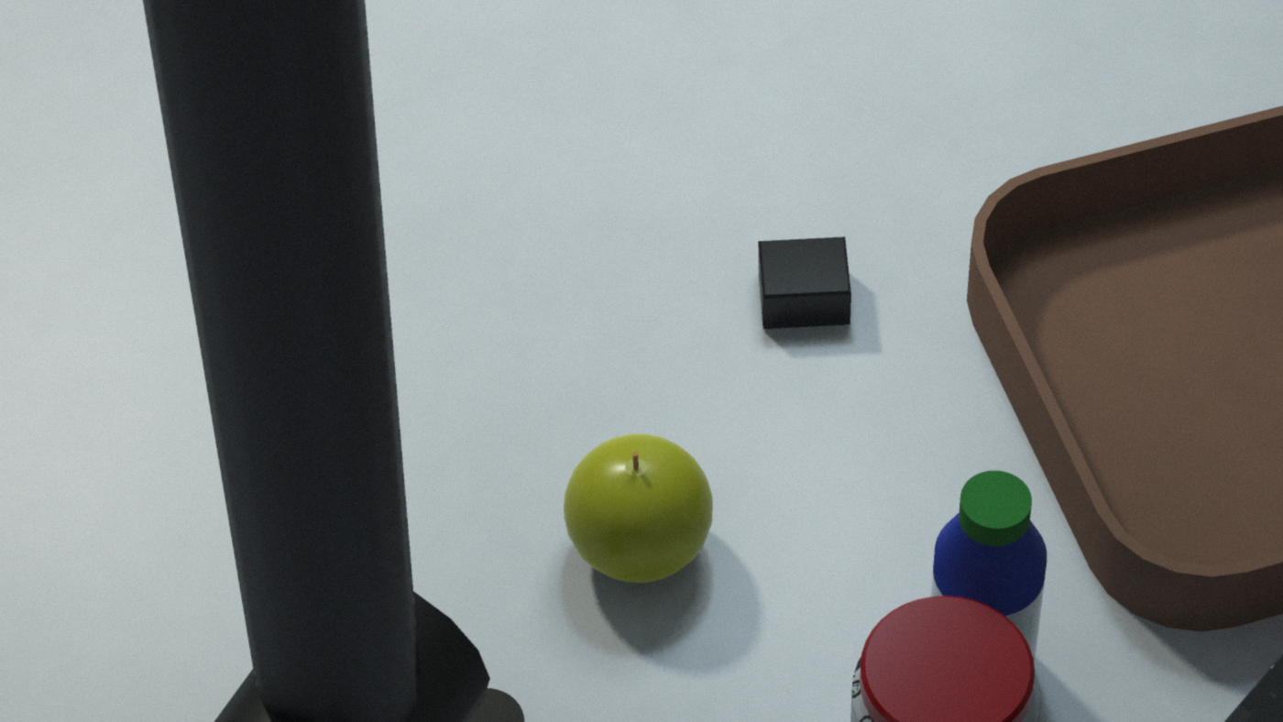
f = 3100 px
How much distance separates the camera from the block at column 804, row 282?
1.51 m
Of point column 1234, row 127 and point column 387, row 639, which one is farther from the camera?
Point column 1234, row 127
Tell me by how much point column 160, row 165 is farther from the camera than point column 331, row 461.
0.59 m
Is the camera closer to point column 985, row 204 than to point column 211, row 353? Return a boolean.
False
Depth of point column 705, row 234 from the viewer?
1.57 m
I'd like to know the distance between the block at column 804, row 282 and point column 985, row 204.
0.10 m
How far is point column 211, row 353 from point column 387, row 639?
0.18 m
